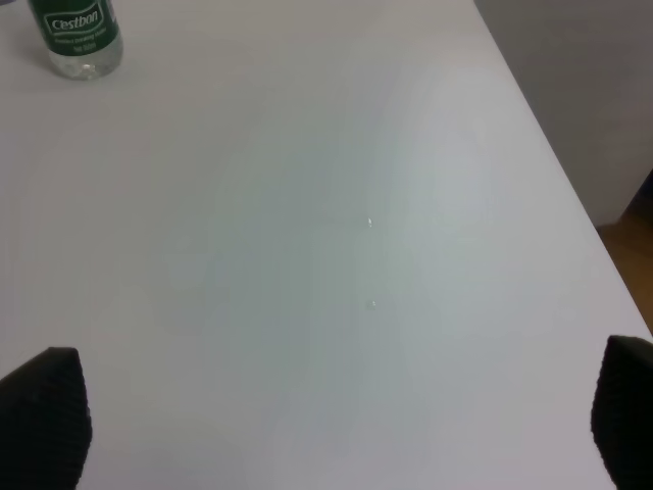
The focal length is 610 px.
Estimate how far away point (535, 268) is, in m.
0.419
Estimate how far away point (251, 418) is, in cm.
35.2
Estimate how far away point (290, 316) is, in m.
0.389
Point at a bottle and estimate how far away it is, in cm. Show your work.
Pixel: (77, 36)
Opposite edges: (43, 39), (121, 39)
Size in the image = 121 - 43 = 78 px
True size ≈ 6.0 cm
Depth = focal length · true size / size in the image = 610 · 6.0 / 78 = 46.9 cm
